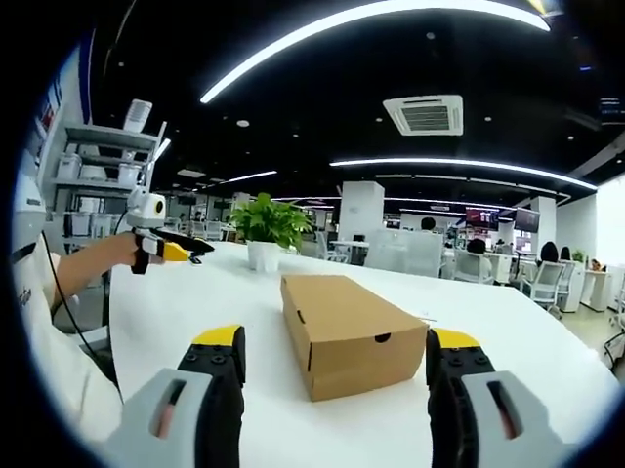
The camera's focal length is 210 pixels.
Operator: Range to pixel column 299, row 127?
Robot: 9.8 feet
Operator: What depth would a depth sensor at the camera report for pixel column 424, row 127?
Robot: 7.4 feet
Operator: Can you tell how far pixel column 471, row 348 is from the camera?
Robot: 0.2 feet
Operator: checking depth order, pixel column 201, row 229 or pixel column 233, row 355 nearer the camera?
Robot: pixel column 233, row 355
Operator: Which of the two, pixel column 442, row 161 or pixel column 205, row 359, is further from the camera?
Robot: pixel column 442, row 161
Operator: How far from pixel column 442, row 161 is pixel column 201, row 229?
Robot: 18.9 feet
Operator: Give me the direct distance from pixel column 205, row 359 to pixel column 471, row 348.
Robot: 0.4 feet
